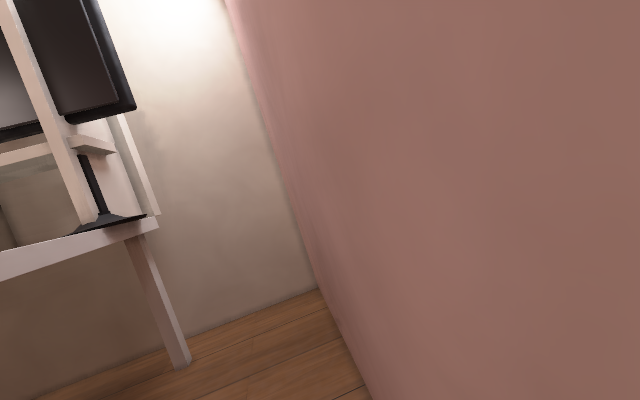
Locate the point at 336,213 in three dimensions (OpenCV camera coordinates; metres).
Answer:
(0.026, 0.022, 0.424)

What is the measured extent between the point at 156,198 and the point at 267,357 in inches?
40.37

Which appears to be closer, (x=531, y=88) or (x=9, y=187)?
(x=531, y=88)

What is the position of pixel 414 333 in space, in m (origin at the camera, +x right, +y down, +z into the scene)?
(0.091, 0.129, 0.255)

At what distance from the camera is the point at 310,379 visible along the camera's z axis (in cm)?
92.5

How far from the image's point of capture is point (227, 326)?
1.521 metres

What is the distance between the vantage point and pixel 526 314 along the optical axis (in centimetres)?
11.3

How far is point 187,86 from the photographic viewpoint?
147.5 cm

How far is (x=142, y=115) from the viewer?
1.440 meters

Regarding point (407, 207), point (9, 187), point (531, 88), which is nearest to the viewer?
point (531, 88)

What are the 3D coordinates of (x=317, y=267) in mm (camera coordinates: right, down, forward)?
(-11, 309, 1209)

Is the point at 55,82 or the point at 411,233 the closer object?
the point at 411,233

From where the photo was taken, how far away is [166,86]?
4.777 feet

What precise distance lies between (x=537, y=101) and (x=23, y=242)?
1.783 meters

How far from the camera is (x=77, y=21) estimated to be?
3.013ft

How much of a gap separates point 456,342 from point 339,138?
20.7cm

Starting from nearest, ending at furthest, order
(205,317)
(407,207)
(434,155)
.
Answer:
(434,155)
(407,207)
(205,317)

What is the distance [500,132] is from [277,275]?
161.9 centimetres

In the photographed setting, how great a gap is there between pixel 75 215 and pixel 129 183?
274mm

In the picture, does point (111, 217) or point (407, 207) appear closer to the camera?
point (407, 207)

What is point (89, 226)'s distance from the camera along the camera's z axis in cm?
90.6

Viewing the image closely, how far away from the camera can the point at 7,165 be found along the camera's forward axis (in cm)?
89.6

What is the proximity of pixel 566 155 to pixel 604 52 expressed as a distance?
0.027 metres
